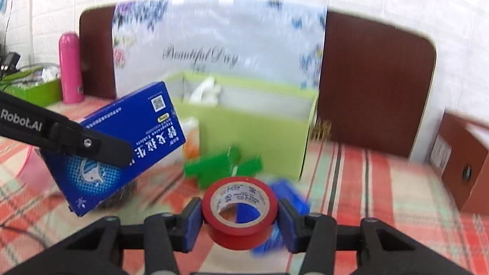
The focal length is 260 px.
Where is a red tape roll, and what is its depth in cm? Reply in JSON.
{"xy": [231, 190], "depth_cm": 13.8}
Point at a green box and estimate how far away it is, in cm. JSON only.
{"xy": [267, 118], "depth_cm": 32.3}
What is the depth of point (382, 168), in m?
0.380
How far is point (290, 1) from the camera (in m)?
0.405
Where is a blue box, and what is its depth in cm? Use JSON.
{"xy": [142, 118], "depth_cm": 18.0}
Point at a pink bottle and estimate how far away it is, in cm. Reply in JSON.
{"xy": [69, 42], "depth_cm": 53.5}
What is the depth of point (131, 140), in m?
0.174
